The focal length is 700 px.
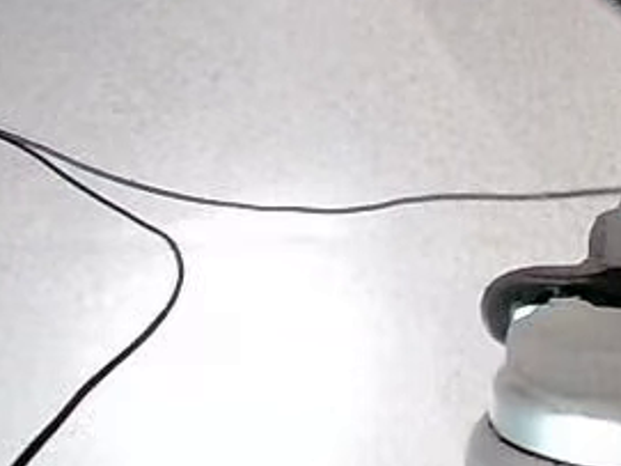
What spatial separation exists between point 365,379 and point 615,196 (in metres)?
0.25

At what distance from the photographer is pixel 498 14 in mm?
576

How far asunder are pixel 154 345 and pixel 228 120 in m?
0.20

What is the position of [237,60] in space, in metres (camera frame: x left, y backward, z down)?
(0.062, -0.628, -0.152)

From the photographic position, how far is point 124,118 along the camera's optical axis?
647 millimetres

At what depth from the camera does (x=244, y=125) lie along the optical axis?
62.0cm

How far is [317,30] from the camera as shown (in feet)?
2.01

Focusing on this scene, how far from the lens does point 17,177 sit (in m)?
0.66

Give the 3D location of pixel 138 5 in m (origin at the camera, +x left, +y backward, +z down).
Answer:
(0.151, -0.656, -0.205)

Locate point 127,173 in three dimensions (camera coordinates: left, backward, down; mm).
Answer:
(155, -640, -53)

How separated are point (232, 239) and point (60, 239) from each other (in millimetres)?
150

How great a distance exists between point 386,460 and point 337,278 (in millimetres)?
148

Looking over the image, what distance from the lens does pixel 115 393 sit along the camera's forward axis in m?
0.62

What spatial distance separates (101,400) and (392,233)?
27.8 cm

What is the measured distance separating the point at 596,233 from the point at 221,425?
1.125 ft

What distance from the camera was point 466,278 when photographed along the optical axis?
1.841 feet

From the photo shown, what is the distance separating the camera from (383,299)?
575 millimetres

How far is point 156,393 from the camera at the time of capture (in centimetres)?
61.3
